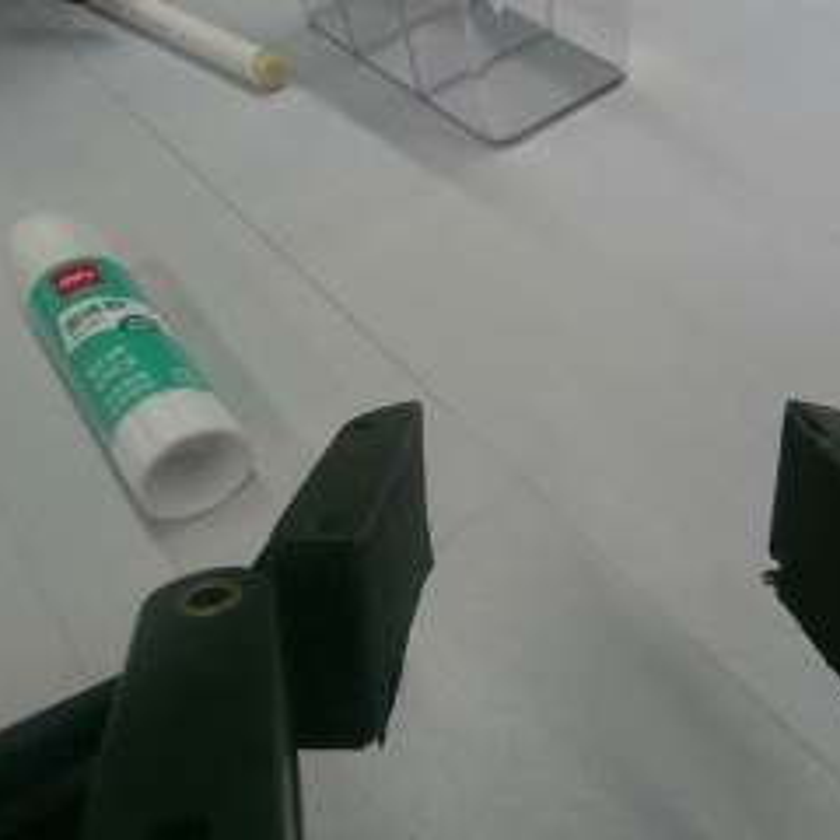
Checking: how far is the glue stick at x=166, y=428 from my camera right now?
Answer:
0.15m
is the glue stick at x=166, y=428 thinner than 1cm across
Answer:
No
